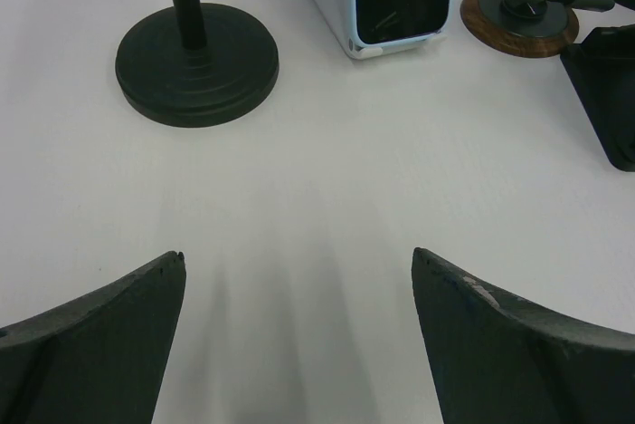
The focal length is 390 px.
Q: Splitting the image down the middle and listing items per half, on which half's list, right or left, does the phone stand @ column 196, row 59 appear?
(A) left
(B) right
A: A
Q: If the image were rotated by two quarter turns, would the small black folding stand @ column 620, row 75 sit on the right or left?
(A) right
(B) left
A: B
